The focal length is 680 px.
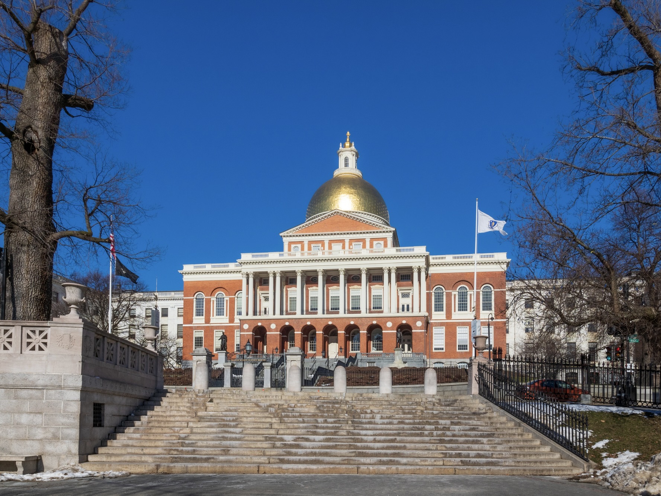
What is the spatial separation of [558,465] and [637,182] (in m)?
6.81

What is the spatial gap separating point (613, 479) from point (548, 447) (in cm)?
291

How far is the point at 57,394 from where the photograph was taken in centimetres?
1501

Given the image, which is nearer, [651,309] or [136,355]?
[651,309]

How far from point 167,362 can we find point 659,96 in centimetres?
4596

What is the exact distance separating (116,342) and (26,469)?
4156mm

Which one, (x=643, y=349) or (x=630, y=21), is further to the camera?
(x=643, y=349)

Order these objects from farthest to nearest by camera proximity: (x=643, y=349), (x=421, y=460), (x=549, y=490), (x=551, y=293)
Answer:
(x=643, y=349), (x=551, y=293), (x=421, y=460), (x=549, y=490)

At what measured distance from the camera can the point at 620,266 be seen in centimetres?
1785

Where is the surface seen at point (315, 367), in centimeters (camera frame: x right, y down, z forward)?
(-117, 944, 5371)

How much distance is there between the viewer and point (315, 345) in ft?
261

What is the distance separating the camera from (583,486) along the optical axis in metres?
13.7

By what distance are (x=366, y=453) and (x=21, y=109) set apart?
1158cm

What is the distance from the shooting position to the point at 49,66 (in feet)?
55.6

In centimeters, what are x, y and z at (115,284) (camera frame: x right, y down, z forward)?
(-1857, 315, 5871)

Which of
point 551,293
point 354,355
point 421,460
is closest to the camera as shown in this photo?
point 421,460

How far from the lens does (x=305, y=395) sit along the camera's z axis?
21197 millimetres

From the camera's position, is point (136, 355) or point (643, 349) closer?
point (136, 355)

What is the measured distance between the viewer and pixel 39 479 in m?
13.9

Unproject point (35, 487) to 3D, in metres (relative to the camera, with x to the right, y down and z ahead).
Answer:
(-5.60, 4.54, 12.88)

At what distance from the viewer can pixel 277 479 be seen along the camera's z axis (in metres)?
14.1

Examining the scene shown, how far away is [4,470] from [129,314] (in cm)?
4637

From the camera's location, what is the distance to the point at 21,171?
54.5ft
